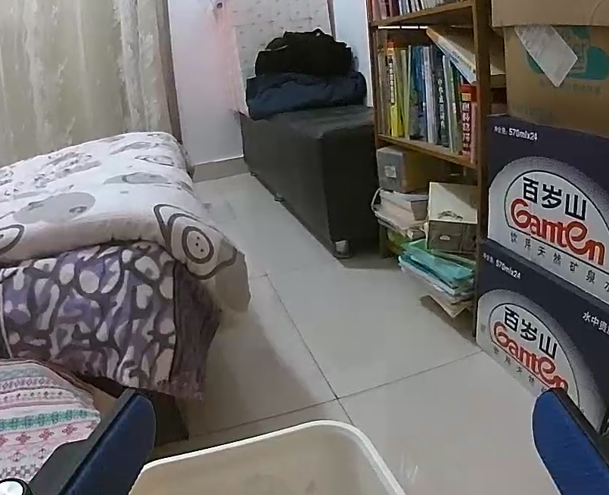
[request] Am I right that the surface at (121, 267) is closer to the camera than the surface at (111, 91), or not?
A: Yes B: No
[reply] A
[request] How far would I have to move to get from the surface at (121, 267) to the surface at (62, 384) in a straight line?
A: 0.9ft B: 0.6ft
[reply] B
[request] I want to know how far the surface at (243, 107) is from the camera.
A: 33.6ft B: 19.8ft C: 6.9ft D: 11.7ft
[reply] C
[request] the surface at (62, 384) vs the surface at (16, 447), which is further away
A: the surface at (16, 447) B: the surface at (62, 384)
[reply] B
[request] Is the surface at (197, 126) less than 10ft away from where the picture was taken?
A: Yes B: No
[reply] A
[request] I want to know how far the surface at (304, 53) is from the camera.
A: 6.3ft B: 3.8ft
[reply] A
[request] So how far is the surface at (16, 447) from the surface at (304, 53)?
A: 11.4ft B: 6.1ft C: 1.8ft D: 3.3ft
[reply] B
